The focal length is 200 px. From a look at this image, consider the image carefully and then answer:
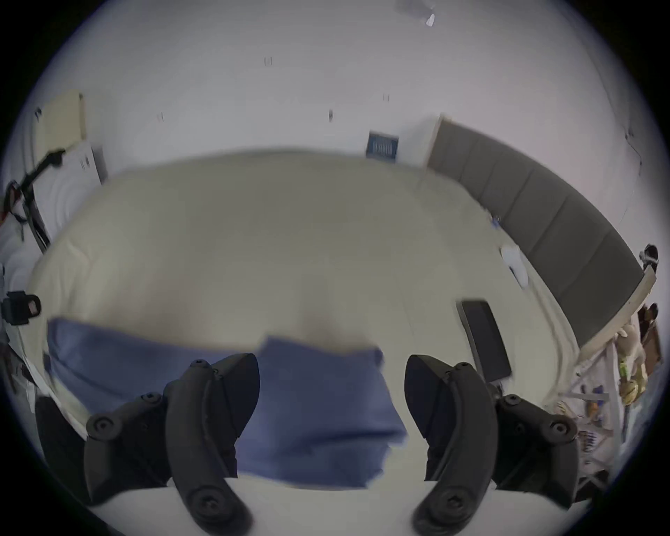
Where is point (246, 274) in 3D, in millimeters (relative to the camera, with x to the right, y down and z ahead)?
(-146, 9, 307)

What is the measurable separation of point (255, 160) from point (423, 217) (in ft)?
2.175

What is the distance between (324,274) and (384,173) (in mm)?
589

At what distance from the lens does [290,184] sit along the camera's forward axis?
53.9 cm

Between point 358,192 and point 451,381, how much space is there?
0.559m

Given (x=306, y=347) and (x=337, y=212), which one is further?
(x=337, y=212)

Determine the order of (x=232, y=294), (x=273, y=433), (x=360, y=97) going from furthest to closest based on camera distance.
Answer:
(x=360, y=97) → (x=232, y=294) → (x=273, y=433)

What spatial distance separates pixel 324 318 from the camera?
0.277 m

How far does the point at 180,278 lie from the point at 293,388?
26.2 centimetres

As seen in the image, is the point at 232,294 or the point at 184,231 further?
the point at 184,231

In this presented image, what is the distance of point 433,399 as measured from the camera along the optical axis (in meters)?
0.070

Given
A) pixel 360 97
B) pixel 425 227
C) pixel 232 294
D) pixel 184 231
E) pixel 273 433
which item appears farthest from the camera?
pixel 360 97

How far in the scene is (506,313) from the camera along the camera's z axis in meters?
0.309

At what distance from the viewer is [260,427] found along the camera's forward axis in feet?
0.542

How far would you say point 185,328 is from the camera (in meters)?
0.226

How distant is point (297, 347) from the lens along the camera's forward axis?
0.242 meters

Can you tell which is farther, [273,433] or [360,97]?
[360,97]

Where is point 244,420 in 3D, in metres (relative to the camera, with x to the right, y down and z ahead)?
(-0.045, 0.075, 0.072)

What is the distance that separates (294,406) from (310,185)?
53.6 cm

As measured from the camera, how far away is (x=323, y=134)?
89.7cm

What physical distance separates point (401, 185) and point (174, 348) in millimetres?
753

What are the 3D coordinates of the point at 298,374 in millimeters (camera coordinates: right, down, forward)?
(-44, 128, 216)

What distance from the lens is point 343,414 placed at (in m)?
0.187
